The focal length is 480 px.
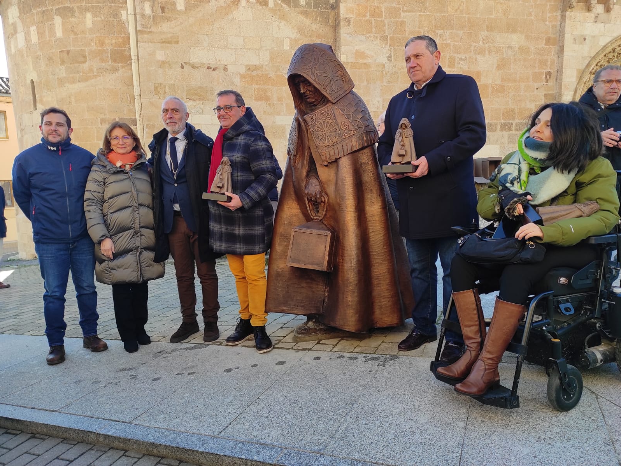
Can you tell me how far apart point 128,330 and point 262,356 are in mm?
1296

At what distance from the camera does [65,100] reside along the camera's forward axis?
10.7 meters

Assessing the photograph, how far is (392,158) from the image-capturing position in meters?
3.37

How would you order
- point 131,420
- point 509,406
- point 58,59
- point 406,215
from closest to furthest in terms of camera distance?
1. point 509,406
2. point 131,420
3. point 406,215
4. point 58,59

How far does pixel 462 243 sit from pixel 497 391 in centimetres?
86

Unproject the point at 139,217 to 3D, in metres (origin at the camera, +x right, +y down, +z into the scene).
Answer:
(-1.49, -0.14, 4.14)

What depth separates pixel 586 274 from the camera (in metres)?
2.65

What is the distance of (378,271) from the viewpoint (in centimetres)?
380

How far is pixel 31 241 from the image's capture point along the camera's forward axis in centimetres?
1217

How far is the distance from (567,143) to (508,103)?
9974 millimetres

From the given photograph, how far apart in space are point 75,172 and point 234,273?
1.61m

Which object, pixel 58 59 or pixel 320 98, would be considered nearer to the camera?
pixel 320 98

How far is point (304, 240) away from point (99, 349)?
2.13m

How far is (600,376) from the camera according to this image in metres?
2.92

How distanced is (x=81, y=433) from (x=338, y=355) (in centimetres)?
179

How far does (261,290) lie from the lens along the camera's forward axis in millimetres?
4023

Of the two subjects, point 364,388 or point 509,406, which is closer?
point 509,406

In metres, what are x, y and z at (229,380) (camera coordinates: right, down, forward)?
(-0.57, 1.03, 3.33)

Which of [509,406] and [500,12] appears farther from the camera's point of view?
[500,12]

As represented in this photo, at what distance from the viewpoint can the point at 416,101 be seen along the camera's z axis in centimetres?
356

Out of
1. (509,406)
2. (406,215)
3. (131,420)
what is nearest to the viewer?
(509,406)

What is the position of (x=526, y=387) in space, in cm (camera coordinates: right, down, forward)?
(129, 92, 284)

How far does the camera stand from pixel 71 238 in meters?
4.05
